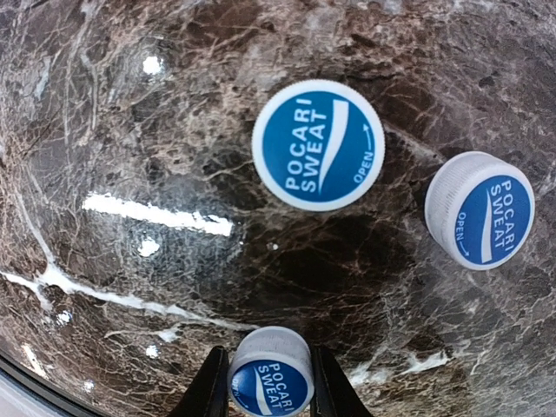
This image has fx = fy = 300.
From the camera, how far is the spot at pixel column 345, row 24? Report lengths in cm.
approximately 6.5 cm
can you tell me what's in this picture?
three white-and-blue pocari sweat caps are seen on or above a shiny brown marbled surface, with the one at the bottom between two dark gripper fingers.
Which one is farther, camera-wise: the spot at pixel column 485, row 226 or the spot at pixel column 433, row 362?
the spot at pixel column 433, row 362
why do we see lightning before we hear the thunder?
light travels through air much faster than sound does.
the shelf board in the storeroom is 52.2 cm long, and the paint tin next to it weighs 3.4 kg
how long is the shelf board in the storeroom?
52.2 cm
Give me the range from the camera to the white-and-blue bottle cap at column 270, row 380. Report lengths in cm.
approximately 8.1 cm
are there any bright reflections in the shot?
yes, bright glare on the left
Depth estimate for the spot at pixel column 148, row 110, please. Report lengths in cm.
approximately 7.9 cm
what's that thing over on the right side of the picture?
it's a white cap with a blue pocari sweat label on top.
